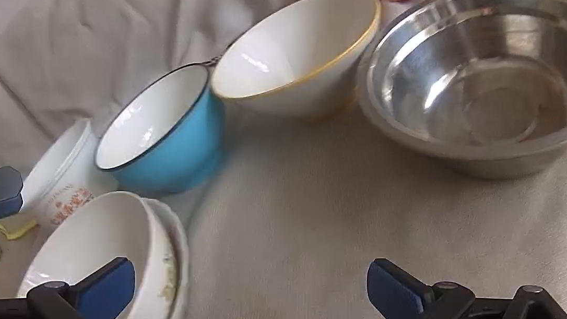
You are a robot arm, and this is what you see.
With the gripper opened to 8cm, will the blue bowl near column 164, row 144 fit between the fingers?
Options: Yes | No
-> No
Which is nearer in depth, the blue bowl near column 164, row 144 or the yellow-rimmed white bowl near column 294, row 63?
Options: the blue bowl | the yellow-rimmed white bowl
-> the blue bowl
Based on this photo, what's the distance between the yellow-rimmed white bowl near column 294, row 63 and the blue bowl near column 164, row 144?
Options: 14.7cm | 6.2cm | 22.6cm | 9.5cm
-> 14.7cm
